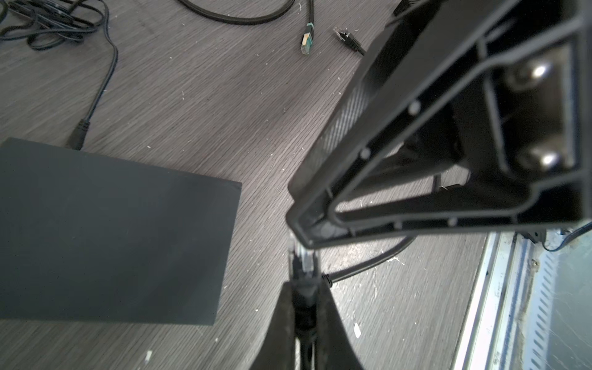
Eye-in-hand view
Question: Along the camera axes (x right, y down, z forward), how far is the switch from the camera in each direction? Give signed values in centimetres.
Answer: (-13.6, 3.6, 14.6)

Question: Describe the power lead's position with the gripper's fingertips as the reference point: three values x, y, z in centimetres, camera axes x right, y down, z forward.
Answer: (-17.5, -8.2, 6.8)

